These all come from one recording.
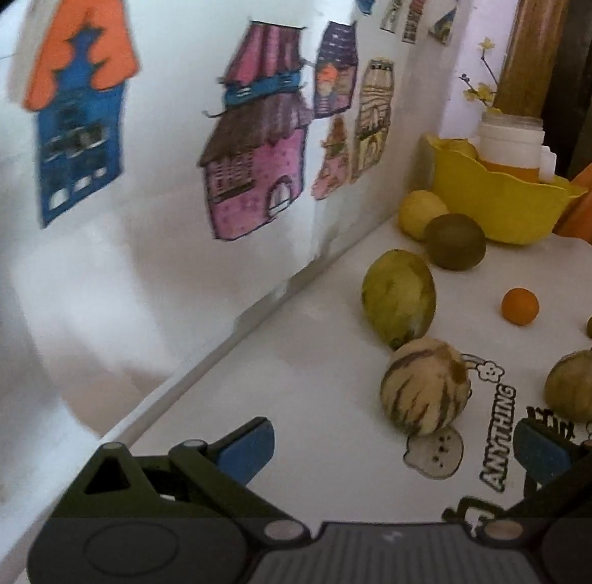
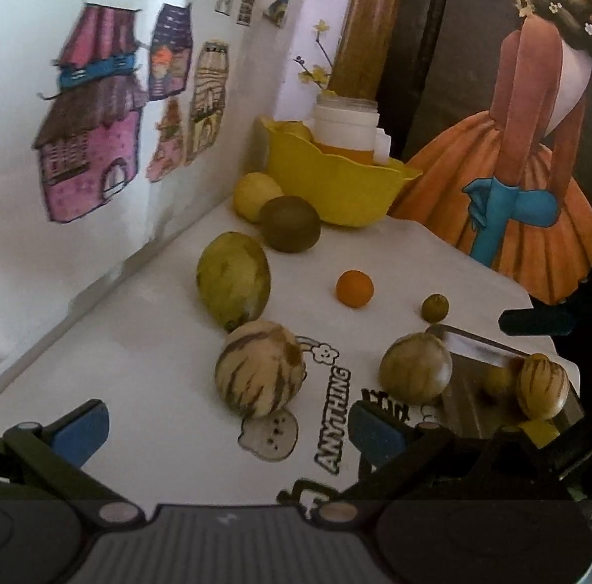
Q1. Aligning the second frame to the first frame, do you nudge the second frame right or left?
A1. right

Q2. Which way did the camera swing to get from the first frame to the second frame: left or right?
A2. right

